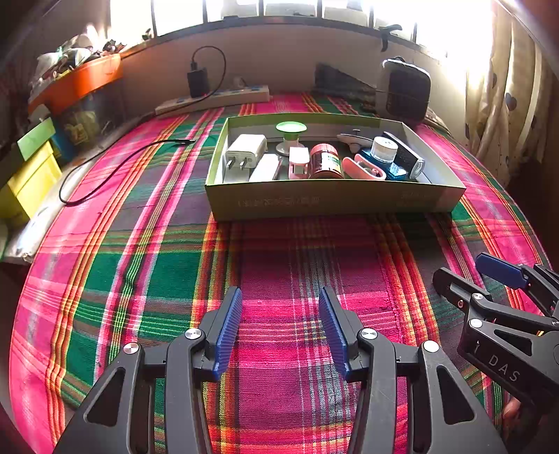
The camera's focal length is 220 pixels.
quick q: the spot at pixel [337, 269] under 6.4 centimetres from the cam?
No

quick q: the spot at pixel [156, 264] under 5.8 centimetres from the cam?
No

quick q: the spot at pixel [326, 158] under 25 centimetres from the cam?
Yes

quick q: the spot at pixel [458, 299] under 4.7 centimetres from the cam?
No

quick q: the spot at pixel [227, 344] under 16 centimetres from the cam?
Yes

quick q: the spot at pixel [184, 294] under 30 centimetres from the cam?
Yes

